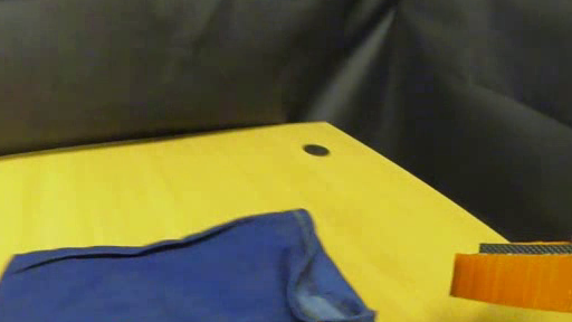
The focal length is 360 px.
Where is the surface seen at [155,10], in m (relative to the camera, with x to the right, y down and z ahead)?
(-0.196, -0.281, 0.503)

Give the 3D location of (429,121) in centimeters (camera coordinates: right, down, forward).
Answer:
(37.2, -11.9, 86.5)

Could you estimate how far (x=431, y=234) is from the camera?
47.7 cm

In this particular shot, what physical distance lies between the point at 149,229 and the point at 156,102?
0.984 ft

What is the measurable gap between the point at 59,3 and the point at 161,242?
424 millimetres

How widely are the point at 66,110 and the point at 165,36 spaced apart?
0.215 metres

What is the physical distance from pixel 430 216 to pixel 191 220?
0.360 m

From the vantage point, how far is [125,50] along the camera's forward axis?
506 millimetres

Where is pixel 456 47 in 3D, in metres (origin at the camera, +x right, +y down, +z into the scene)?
(0.433, -0.320, 0.779)

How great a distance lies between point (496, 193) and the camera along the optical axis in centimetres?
75.6

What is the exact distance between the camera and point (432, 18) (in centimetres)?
78.2

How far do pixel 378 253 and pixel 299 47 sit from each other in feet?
1.599

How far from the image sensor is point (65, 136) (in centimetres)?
51.8

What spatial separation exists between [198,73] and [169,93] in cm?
6.6

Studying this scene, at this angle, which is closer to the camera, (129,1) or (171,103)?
(129,1)

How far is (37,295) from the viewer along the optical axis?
0.245m

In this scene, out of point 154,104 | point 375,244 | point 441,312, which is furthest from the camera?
point 154,104

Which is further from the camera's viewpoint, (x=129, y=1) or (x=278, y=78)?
(x=278, y=78)

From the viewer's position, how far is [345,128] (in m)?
0.887

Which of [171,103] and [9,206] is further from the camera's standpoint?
[171,103]

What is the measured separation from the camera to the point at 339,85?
0.815 meters

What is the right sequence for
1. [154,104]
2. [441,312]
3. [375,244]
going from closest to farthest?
[441,312] → [375,244] → [154,104]

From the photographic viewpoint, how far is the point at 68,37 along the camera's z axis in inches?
17.32
